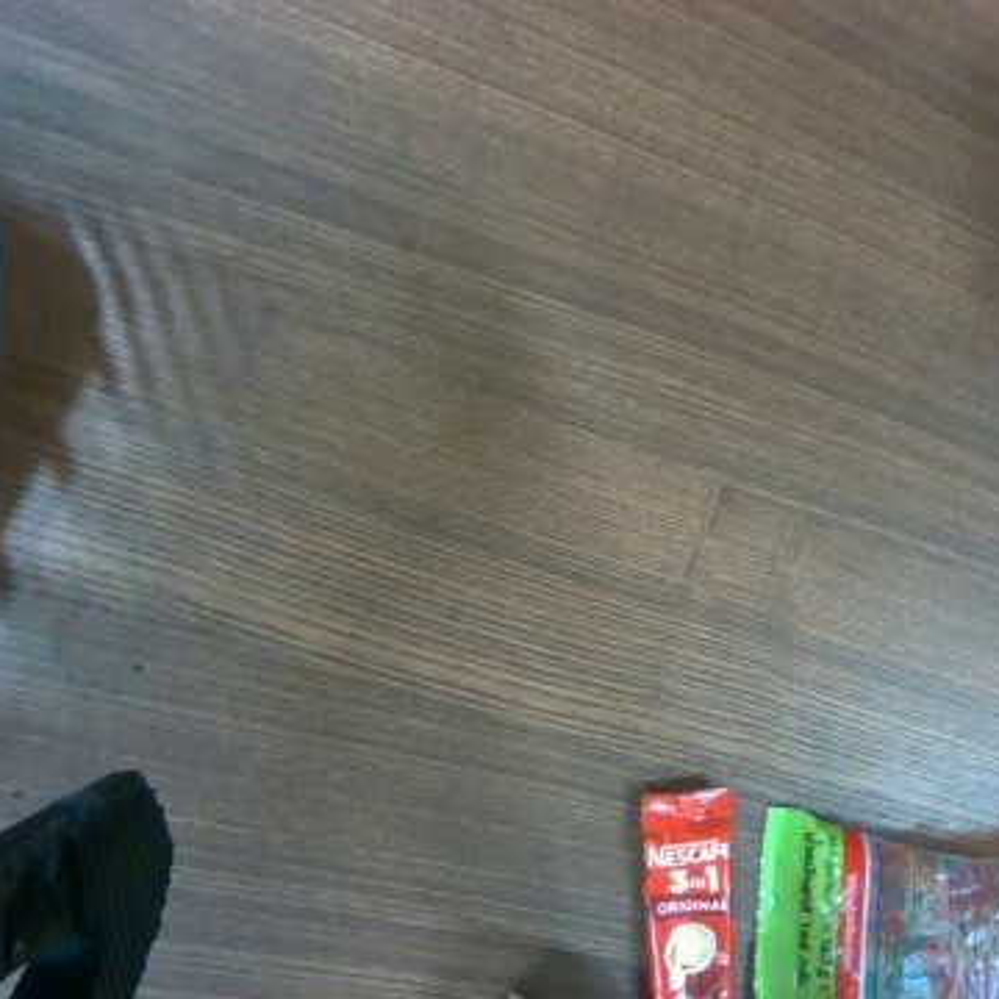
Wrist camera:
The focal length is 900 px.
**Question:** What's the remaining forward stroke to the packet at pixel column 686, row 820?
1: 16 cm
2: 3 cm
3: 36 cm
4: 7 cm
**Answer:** 1

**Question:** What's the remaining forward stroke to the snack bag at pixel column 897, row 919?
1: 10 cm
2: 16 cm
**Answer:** 2

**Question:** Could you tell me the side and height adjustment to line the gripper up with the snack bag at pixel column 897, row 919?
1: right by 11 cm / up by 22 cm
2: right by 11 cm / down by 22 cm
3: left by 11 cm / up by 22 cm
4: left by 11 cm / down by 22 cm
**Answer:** 2

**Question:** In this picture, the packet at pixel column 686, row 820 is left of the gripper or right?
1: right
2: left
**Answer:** 1

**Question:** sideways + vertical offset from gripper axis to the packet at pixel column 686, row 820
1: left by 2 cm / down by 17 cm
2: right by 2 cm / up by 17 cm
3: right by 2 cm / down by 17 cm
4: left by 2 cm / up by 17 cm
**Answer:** 3

